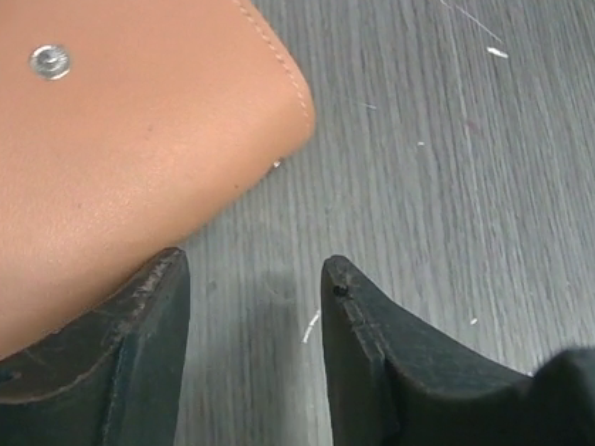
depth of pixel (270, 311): 163 millimeters
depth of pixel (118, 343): 87 millimeters
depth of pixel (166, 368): 113 millimeters
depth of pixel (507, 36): 226 millimeters
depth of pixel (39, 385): 68 millimeters
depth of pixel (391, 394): 71 millimeters
